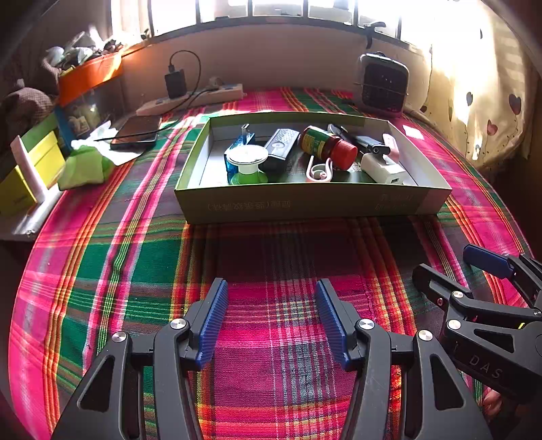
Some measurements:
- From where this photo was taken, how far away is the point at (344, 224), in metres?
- 0.159 m, roughly.
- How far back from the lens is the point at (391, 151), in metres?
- Around 0.197 m.
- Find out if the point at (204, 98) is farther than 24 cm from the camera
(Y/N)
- Y.
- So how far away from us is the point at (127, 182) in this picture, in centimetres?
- Estimated at 20.5 cm.
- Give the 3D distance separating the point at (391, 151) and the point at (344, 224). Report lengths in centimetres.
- Around 12.3 cm.
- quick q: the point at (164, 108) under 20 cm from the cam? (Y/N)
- N.
